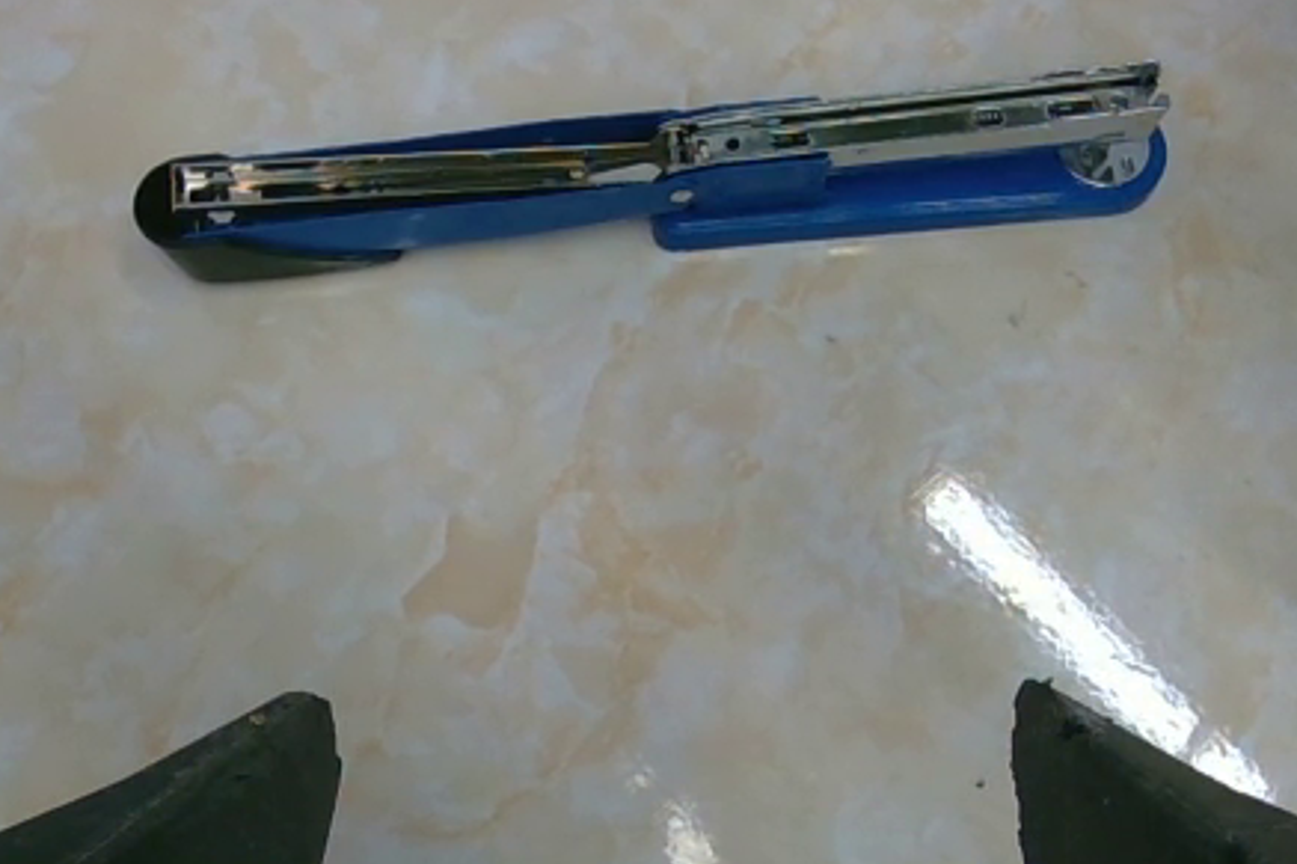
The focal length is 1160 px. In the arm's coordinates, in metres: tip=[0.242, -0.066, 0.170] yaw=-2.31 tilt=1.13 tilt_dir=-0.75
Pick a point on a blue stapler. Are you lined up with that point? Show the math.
Blue stapler: at (1055, 146)
Spot straight below the gripper: (665, 800)
Error right in the image ≈ 0.110 m
Error up in the image ≈ 0.180 m
Image right, in the arm's axes = (cos(yaw), sin(yaw)) = (cos(-2.31), sin(-2.31)) = (-0.674, -0.739)
Image up, in the arm's axes = (-sin(yaw), cos(yaw)) = (0.739, -0.674)
Move = error right * image right + error up * image up = 0.110 * (-0.674, -0.739) + 0.180 * (0.739, -0.674) = (0.059, -0.203) m
New position = tip + move = (0.242, -0.066) + (0.059, -0.203) = (0.301, -0.269) m
Distance to move = sqrt(0.059^2 + (-0.203)^2) = 0.211 m
Lined up (within 0.02 m)? 0.211 >= 0.02, so no
